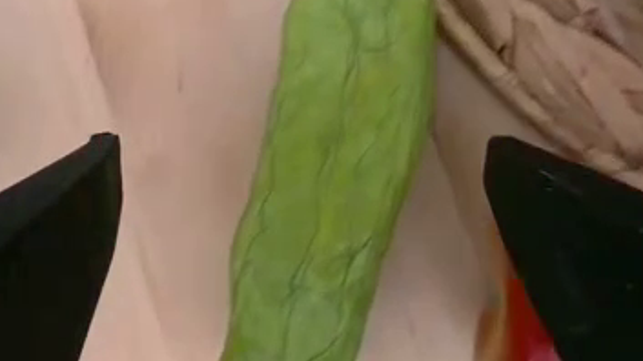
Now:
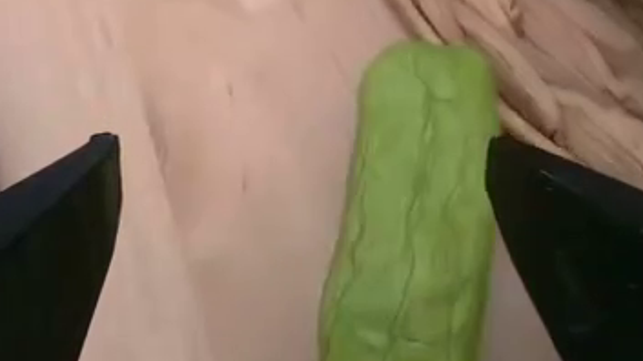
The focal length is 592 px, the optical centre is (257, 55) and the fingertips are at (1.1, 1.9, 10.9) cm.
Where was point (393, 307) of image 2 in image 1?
[296, 261]
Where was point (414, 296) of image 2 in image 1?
[316, 253]
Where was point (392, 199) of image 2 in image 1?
[305, 156]
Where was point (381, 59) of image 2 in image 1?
out of view
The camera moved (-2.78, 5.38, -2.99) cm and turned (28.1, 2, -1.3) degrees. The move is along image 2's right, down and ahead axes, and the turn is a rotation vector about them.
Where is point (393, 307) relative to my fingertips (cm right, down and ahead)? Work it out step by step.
Match in image 1: (296, 261)
Lens distortion: small
Without the rotation = (296, 261) rotated by (-28.1, -2, 1.3) degrees = (275, 696)
Disparity in y = 696 - 307 = 389 px
Pixels from centre = 696 - 55 = 641 px
Depth = (focal length * move down - pixels from centre * move ahead) / disparity = (592 * 5.38 - 641 * (-2.99)) / 389 = (3184.96 - (-1916.59)) / 389 = 5101.55 / 389 = 13.1 cm
Right of the camera = (x - centre x) * depth / focal length = (393 - 257) * 13.1 / 592 = 3.0 cm
Down from the camera = (y - centre y) * depth / focal length = (307 - 55) * 13.1 / 592 = 5.6 cm
From the fingertips = (right, down, depth) - fingertips = (3.0, 5.6, 13.1) - (1.1, 1.9, 10.9) = (1.9, 3.7, 2.2) cm
If I closed now, would that point be between the fingertips? no
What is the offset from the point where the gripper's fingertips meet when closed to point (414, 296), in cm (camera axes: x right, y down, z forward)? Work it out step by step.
Match in image 1: (316, 253)
Lens distortion: small
Without the rotation = (316, 253) rotated by (-28.1, -2, 1.3) degrees = (303, 681)
Disparity in y = 681 - 296 = 385 px
Pixels from centre = 681 - 55 = 626 px
Depth = (focal length * move down - pixels from centre * move ahead) / disparity = (592 * 5.38 - 626 * (-2.99)) / 385 = (3184.96 - (-1871.74)) / 385 = 5056.7 / 385 = 13.1 cm
Right of the camera = (x - centre x) * depth / focal length = (414 - 257) * 13.1 / 592 = 3.5 cm
Down from the camera = (y - centre y) * depth / focal length = (296 - 55) * 13.1 / 592 = 5.3 cm
From the fingertips = (right, down, depth) - fingertips = (3.5, 5.3, 13.1) - (1.1, 1.9, 10.9) = (2.4, 3.4, 2.2) cm
If I closed now, would that point be between the fingertips? no
